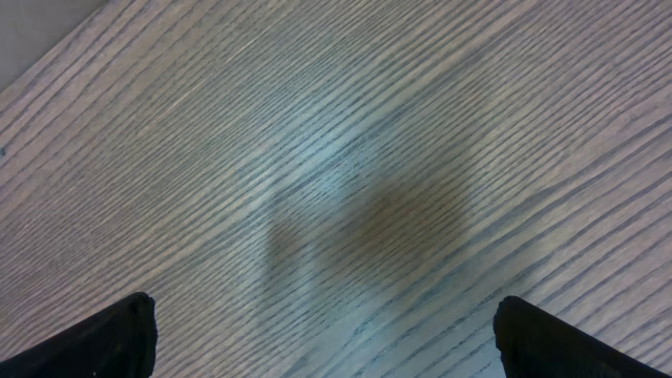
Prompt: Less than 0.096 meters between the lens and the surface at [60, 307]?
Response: No

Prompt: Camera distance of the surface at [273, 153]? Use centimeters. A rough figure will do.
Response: Estimated at 20 centimeters.

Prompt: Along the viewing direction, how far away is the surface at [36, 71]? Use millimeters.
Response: It's roughly 221 millimeters from the lens.

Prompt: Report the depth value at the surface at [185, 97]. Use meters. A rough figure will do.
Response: About 0.21 meters.

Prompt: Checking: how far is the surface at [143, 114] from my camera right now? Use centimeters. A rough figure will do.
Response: Roughly 21 centimeters.

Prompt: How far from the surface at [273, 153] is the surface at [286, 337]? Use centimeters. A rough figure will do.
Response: That's roughly 11 centimeters.

